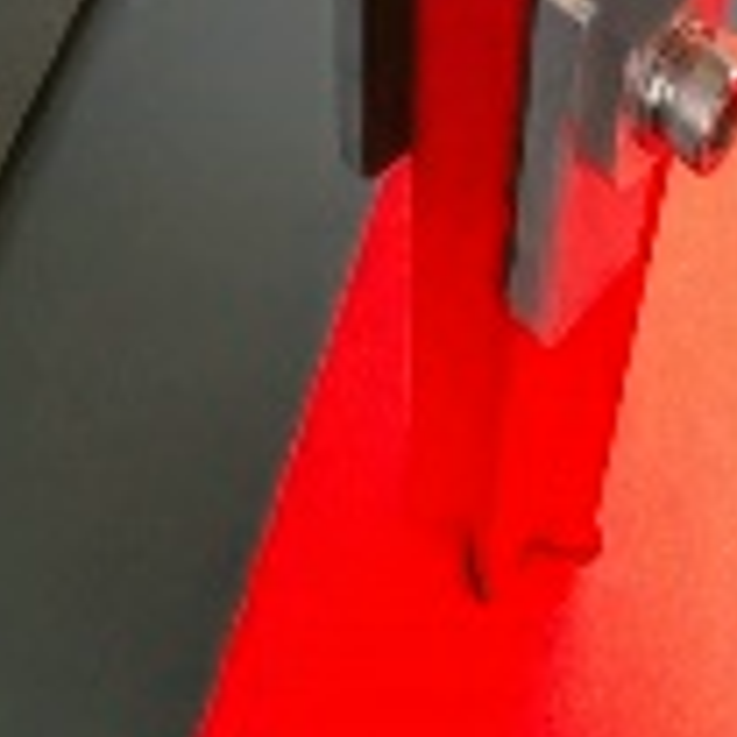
- farthest of point (x=499, y=520) and point (x=17, y=24): point (x=17, y=24)
- camera-to-point (x=393, y=209) distance (cm): 24.8
- d(point (x=180, y=591), point (x=485, y=634)) (cm): 8.8
